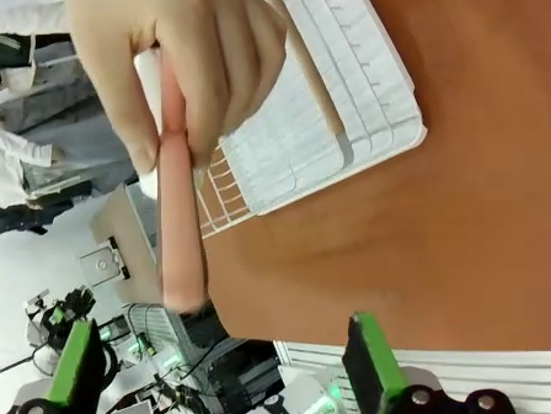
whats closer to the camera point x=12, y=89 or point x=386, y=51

Point x=386, y=51

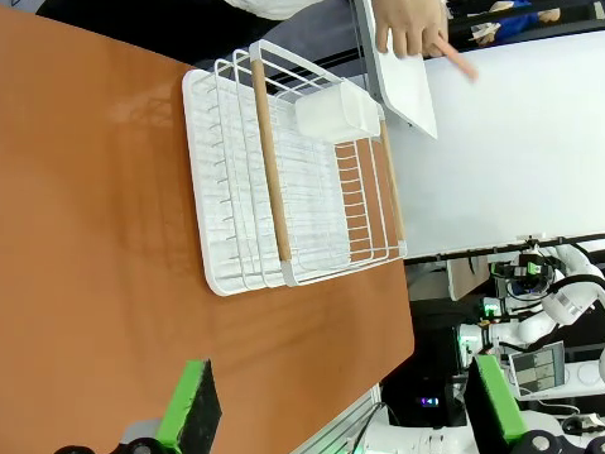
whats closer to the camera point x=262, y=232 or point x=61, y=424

Point x=61, y=424

